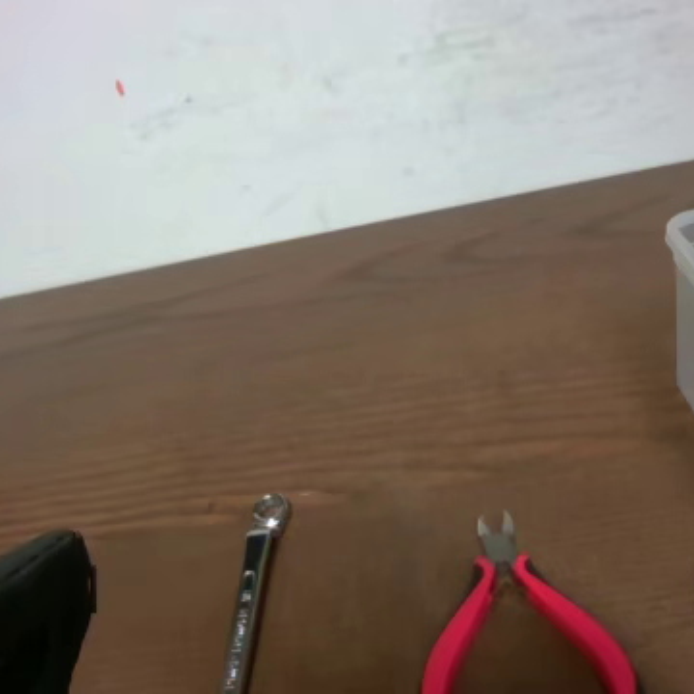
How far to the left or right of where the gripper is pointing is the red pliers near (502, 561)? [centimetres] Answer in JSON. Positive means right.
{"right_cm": 4.7}
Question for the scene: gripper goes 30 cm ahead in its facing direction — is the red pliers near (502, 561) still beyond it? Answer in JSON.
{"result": false}
